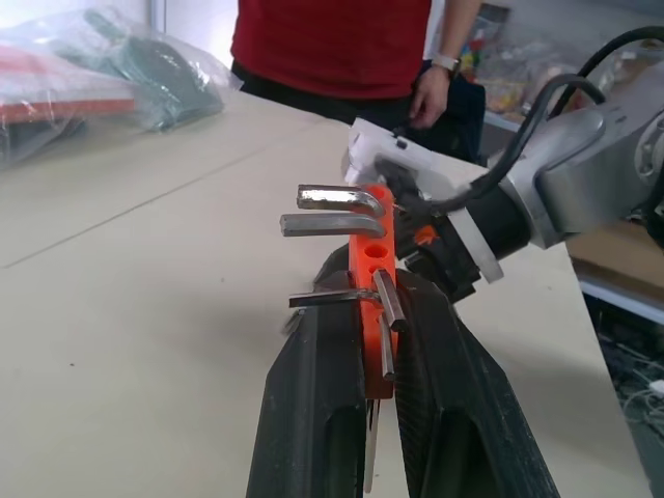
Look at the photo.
Going straight from pixel column 204, row 327 to the hex key holder at pixel column 370, row 302 covers 18 cm.
By my estimate, pixel column 28, row 104 is 32 cm from the camera.
Pixel column 352, row 85 is at a depth of 80 cm.
Comparing how far the hex key holder at pixel column 370, row 302 and pixel column 501, row 233 are from the camera, the farther is pixel column 501, row 233.
